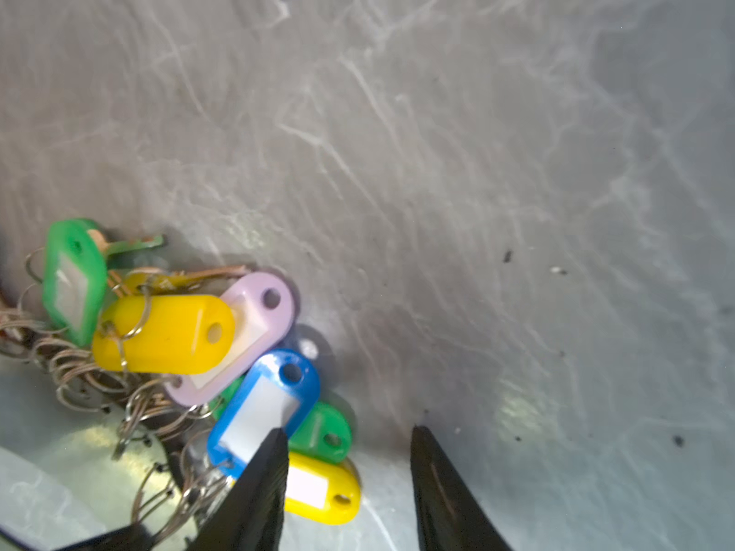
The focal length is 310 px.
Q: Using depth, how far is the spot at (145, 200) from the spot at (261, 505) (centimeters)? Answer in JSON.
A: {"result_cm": 9.3}
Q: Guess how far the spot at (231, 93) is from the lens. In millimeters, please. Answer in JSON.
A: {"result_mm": 90}
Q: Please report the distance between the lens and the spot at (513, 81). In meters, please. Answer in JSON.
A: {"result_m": 0.080}
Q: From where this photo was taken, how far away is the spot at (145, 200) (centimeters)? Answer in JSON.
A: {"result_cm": 9.9}
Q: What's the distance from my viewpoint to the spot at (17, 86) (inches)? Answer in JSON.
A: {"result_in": 3.9}
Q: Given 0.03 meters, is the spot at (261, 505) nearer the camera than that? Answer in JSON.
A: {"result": false}
